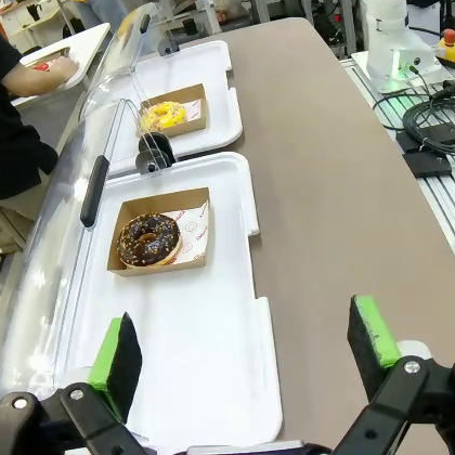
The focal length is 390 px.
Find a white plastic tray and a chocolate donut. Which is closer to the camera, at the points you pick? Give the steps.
White plastic tray: pixel (208, 390), depth ≈ 39.3 cm
Chocolate donut: pixel (150, 238), depth ≈ 54.3 cm
Depths: 39.3 < 54.3
Answer: white plastic tray
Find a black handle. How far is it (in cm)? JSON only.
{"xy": [90, 206], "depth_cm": 35.6}
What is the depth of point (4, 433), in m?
0.072
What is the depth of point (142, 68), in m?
1.009
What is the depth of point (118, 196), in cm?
65.2
